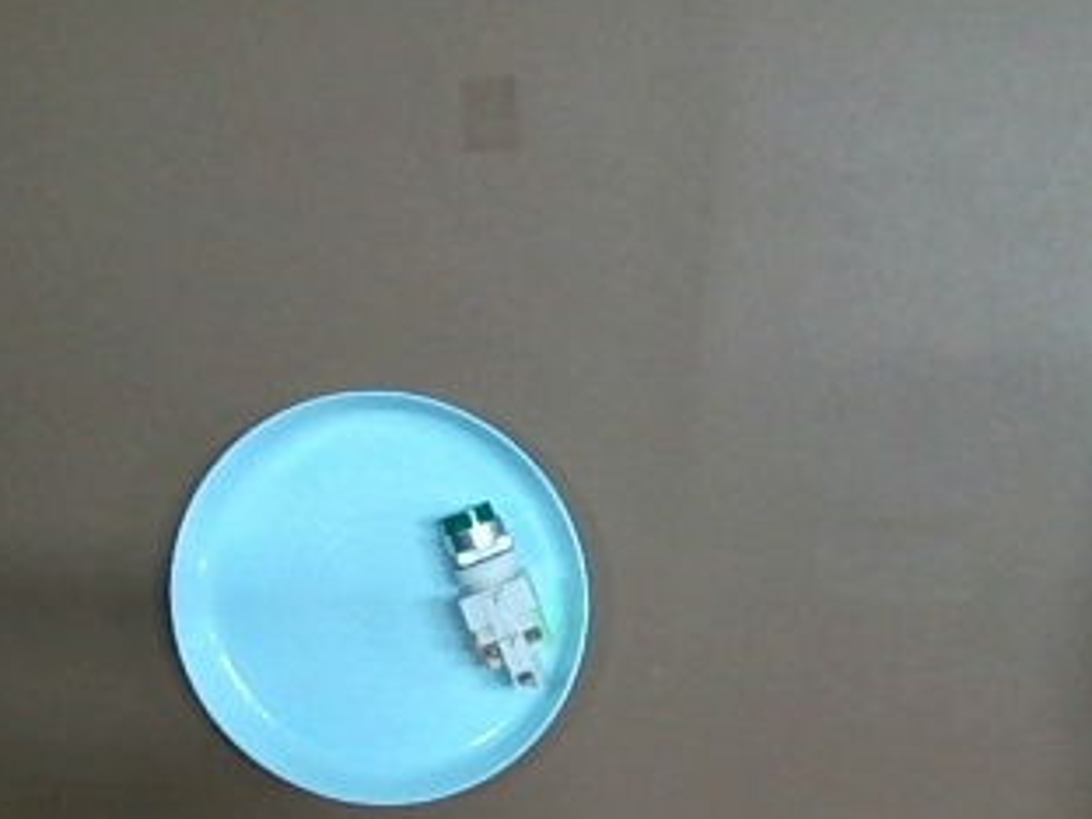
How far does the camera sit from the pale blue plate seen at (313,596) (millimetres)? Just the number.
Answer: 607
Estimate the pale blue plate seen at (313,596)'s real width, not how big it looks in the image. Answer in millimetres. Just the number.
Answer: 184
